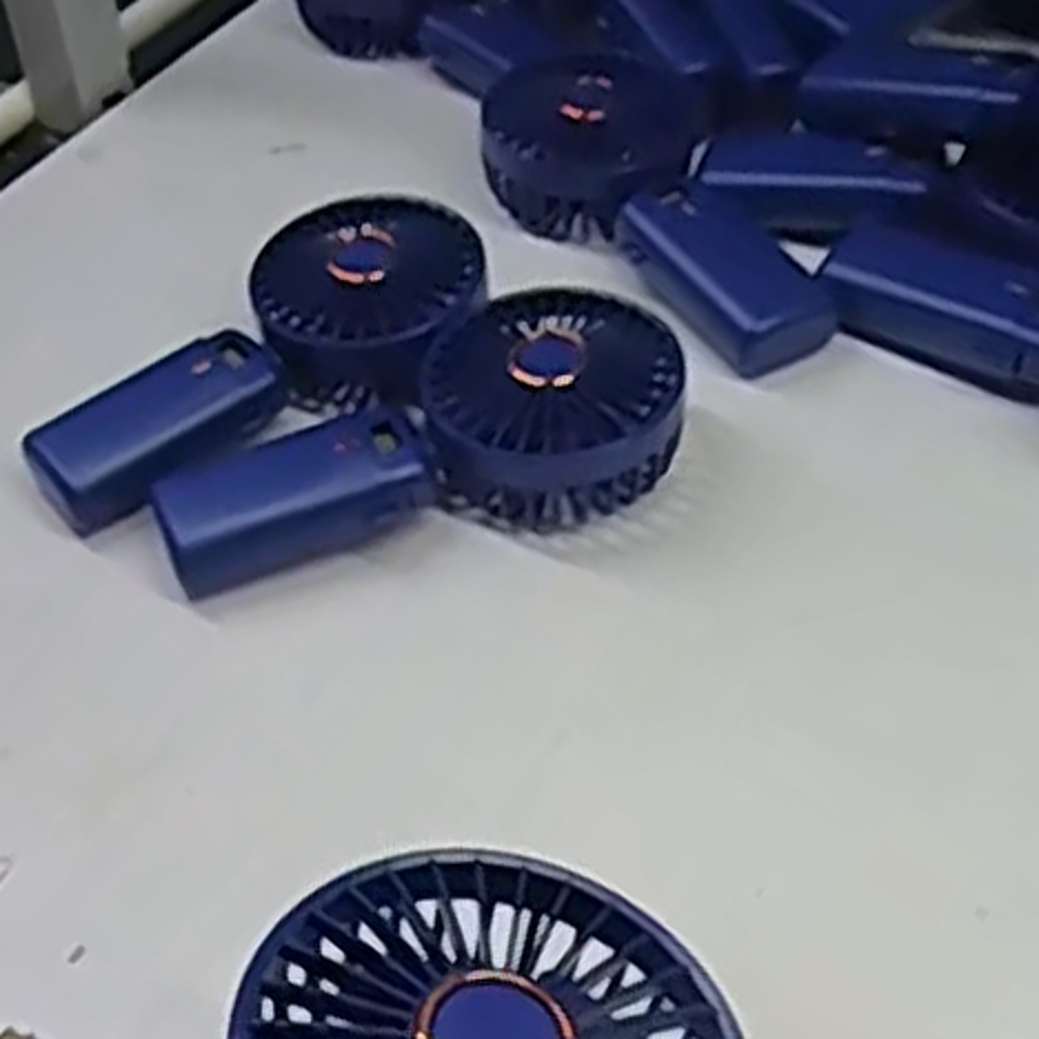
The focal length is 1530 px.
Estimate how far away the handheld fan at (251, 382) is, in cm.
55.1
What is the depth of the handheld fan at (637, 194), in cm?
59.9
